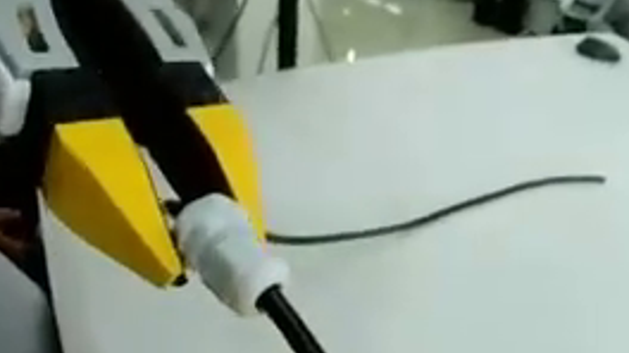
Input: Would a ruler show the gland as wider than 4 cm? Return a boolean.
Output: False
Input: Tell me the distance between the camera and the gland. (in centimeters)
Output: Maybe 12 cm.
